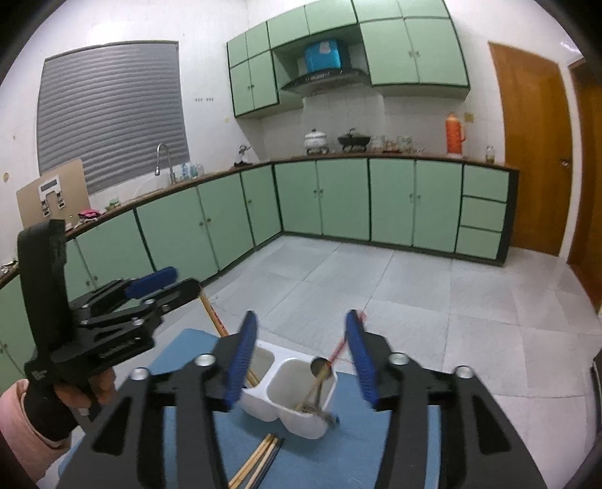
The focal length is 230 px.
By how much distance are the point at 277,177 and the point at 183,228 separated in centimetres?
108.9

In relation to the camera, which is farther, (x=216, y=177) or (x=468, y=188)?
(x=216, y=177)

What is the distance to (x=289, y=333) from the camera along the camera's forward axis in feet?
3.797

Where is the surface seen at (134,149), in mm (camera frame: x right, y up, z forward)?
(-1382, 886, 1393)

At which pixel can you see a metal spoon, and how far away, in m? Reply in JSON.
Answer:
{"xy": [322, 371], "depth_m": 0.240}

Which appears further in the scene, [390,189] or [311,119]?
[311,119]

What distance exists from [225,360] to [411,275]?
1.615m

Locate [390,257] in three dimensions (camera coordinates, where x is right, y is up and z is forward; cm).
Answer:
(70.3, -0.7, 173.1)

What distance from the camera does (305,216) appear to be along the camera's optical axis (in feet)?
7.214

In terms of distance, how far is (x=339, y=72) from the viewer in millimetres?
1431

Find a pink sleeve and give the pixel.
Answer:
(26, 425)

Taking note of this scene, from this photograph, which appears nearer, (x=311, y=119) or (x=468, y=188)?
(x=468, y=188)

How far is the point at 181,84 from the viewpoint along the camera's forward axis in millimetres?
1548

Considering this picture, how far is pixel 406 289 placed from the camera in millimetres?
1348

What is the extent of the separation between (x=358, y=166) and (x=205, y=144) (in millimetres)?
1508

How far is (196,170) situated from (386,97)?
194.9 centimetres

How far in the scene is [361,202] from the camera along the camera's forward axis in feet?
6.002

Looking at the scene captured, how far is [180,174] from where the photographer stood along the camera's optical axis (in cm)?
182.4

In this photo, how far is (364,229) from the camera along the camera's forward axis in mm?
1924
